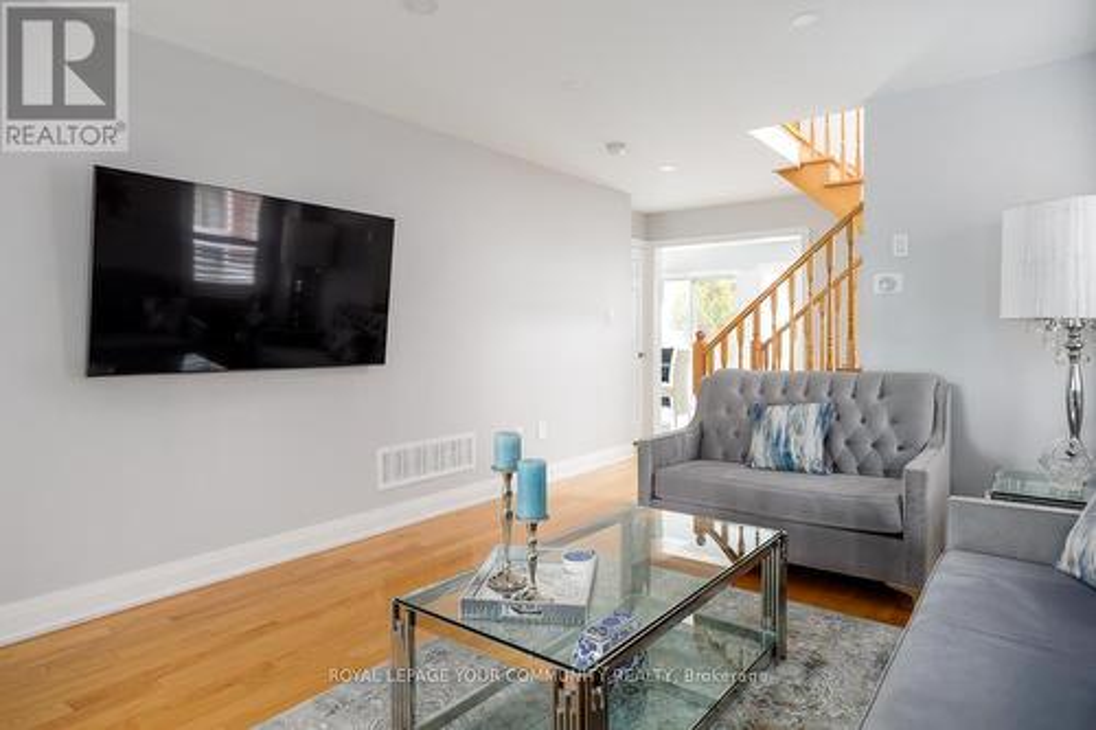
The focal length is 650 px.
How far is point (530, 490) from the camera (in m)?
1.654
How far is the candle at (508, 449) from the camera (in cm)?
190.7
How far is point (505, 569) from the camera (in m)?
1.840
